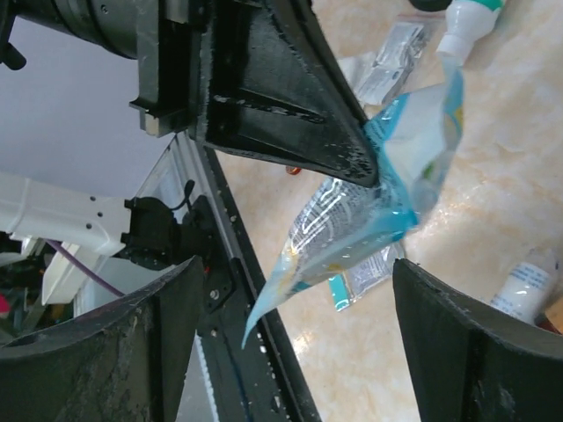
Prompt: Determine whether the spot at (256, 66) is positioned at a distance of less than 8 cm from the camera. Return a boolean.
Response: False

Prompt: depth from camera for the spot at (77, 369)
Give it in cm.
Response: About 6.7 cm

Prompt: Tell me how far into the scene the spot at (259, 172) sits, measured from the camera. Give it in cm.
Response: About 56.9 cm

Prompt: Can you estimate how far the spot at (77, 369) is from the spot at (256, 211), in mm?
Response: About 486 mm

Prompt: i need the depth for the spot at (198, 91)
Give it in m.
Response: About 0.160 m

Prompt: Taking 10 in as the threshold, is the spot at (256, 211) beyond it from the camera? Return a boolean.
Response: True

